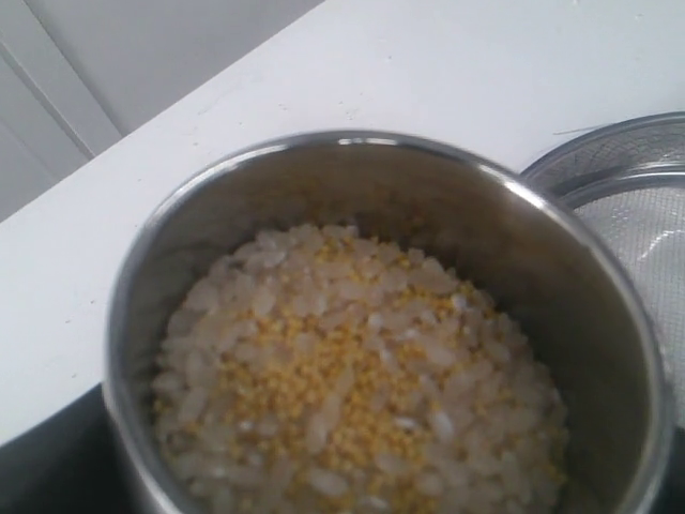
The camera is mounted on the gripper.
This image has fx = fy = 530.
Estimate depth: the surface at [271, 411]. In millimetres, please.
83
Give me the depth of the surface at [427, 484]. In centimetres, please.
6.4
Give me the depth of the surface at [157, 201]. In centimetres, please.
36.8
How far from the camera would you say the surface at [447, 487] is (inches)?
2.5
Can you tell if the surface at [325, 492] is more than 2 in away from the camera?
yep
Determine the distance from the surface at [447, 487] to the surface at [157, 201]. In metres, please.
0.339
